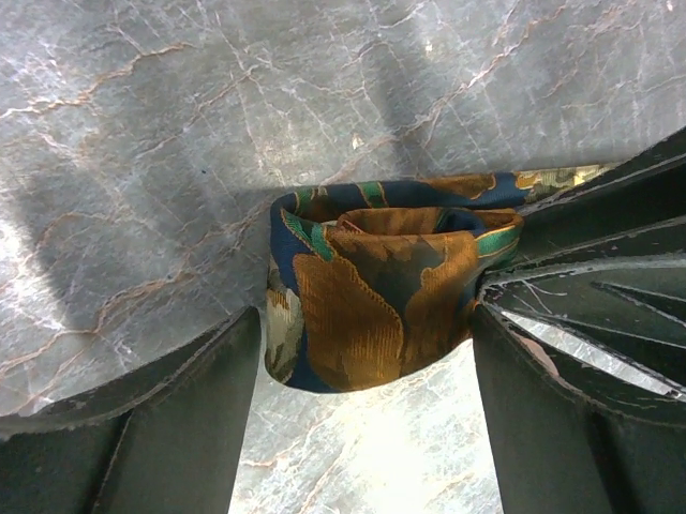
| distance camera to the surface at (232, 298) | 15.1 cm |
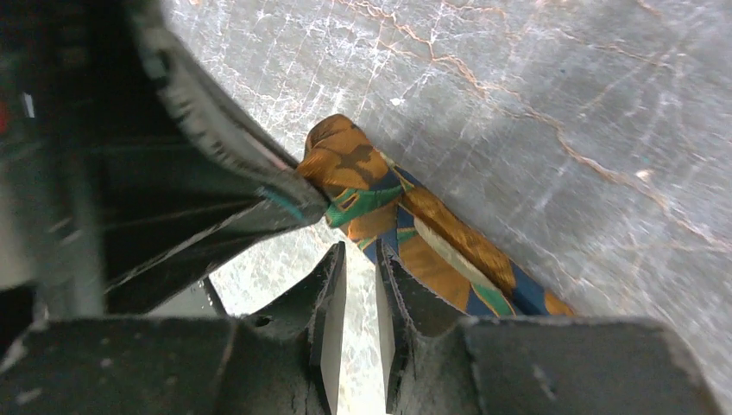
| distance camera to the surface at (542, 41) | 15.2 cm |
